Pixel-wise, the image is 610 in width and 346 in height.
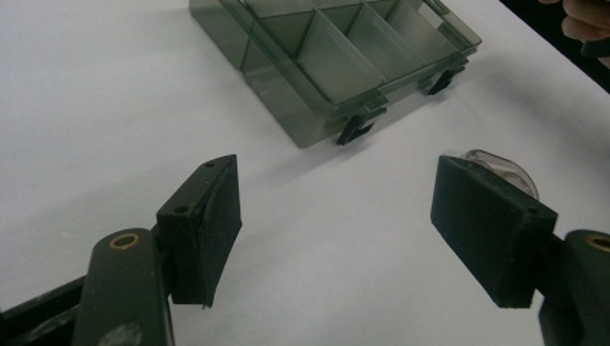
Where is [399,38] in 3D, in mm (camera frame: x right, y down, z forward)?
(64, -91, 211)

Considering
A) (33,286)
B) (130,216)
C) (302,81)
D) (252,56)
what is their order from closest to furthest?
1. (33,286)
2. (130,216)
3. (302,81)
4. (252,56)

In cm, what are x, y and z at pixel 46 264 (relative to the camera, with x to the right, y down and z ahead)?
(-9.4, 3.3, 11.3)

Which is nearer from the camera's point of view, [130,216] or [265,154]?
[130,216]

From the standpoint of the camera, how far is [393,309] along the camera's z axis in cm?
15.5

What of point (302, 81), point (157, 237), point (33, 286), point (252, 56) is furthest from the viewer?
point (252, 56)

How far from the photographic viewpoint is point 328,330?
0.454 ft

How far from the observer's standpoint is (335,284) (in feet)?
0.494

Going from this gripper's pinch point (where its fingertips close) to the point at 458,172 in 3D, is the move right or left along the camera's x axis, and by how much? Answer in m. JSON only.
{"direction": "right", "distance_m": 0.035}

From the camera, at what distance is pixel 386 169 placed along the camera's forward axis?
0.202 meters

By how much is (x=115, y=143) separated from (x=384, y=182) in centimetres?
14.9

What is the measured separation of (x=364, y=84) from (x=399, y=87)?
2.3 centimetres

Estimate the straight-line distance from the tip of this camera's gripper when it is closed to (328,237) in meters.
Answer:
0.059

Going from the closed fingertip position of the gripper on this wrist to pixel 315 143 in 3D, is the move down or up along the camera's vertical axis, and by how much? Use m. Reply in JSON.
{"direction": "up", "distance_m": 0.020}

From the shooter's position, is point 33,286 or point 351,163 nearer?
point 33,286

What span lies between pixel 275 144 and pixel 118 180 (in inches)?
3.15

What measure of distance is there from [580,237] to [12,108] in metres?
0.204

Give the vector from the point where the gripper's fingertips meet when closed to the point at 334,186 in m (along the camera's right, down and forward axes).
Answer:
(0.007, 0.006, 0.068)

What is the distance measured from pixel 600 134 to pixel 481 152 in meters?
0.255

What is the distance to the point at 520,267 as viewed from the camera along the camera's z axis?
72mm

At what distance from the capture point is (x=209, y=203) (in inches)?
2.89

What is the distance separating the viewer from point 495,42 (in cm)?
37.8

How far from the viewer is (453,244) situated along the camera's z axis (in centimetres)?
9.4

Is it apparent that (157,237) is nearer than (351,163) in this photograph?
Yes

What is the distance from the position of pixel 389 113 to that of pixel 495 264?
171mm

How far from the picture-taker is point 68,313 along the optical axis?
0.178 feet

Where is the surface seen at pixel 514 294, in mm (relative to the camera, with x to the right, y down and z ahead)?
(50, 29, 74)
